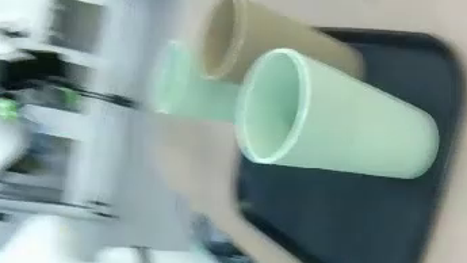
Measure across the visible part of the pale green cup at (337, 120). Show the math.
True size ~ 7.4 cm
Endpoints: (332, 169), (342, 73)
Apparent size = sqrt((342 - 332)**2 + (169 - 73)**2) = 97 px
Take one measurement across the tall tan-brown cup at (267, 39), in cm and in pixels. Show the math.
True size ~ 13.5 cm
Endpoints: (203, 39), (333, 39)
Apparent size = 333 - 203 = 130 px
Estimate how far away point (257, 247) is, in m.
0.641
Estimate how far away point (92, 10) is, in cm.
391.2
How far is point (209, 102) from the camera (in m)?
0.551
